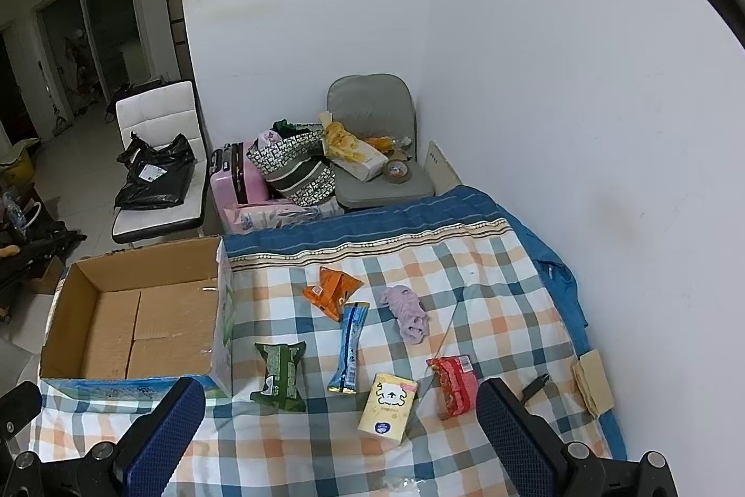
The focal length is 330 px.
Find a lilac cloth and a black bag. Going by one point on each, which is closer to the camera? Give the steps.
Lilac cloth: pixel (402, 300), depth ≈ 52.6 cm
Black bag: pixel (159, 177), depth ≈ 117.4 cm
Depths: 52.6 < 117.4
Closer: lilac cloth
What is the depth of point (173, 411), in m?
0.086
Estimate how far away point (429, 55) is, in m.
1.035
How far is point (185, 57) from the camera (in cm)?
279.4
